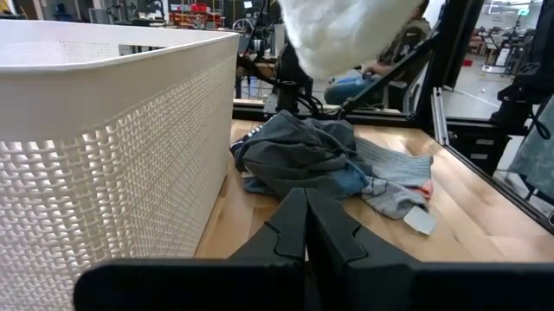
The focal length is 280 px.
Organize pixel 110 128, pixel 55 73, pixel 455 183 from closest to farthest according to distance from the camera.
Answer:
pixel 55 73
pixel 110 128
pixel 455 183

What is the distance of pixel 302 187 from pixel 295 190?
11.38 inches

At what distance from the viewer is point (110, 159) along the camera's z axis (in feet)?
0.420

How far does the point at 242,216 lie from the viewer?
0.359m

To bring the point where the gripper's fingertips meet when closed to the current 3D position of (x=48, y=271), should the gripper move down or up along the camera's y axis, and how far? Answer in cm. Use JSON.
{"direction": "down", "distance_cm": 3.8}

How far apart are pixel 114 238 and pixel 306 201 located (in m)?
0.110

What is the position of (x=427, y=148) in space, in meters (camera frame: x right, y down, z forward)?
(0.357, -0.024, 0.672)

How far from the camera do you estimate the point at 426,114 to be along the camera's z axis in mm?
764

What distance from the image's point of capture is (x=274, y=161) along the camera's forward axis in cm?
40.7

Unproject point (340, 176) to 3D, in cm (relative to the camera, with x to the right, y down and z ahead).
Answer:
(9.0, 2.7, 40.9)

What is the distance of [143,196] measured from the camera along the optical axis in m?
0.160

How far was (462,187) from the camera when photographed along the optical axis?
50.6 cm

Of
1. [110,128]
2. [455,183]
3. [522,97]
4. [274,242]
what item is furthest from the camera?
[522,97]

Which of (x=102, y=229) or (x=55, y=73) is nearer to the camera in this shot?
(x=55, y=73)

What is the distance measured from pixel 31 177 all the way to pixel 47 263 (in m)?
0.051

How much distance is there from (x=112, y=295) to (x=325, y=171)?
399mm

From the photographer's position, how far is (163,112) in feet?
0.556

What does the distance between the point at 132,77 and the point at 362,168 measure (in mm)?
419

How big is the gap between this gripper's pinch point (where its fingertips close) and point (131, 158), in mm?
92

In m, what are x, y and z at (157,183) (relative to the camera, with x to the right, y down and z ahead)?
(-0.077, 0.016, 0.176)

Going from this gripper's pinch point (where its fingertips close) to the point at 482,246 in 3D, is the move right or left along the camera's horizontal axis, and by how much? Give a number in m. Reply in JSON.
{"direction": "right", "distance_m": 0.254}

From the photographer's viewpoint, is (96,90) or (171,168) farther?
(171,168)

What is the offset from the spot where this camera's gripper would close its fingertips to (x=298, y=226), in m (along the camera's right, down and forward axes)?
(-0.005, -0.001, -0.035)

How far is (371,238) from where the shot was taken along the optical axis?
0.222 feet

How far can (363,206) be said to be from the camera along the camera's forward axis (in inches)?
16.40

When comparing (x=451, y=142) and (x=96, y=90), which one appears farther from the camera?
(x=451, y=142)
